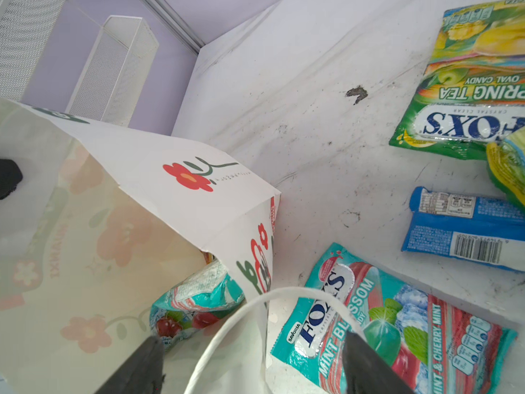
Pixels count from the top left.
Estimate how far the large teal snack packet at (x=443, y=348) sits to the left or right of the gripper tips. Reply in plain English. That's 15.3 cm right.
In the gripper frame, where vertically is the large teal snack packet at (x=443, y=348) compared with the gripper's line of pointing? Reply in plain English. About 8.9 cm down.
